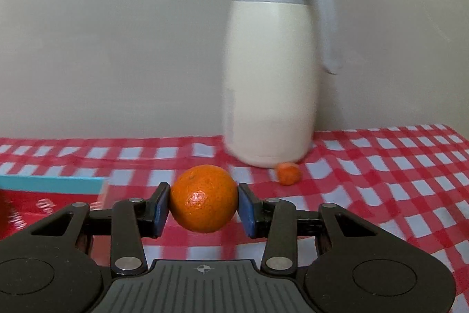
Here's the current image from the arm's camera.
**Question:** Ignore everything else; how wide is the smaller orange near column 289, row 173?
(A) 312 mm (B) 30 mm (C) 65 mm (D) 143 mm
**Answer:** B

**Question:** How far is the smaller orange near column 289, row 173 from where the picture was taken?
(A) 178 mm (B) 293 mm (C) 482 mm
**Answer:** B

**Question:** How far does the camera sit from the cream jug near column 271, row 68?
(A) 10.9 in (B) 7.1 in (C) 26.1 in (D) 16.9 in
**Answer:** A

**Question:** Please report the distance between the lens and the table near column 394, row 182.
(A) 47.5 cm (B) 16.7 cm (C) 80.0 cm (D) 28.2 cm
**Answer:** D

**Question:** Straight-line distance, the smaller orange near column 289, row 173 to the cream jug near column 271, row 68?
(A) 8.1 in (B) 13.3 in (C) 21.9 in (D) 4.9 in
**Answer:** D

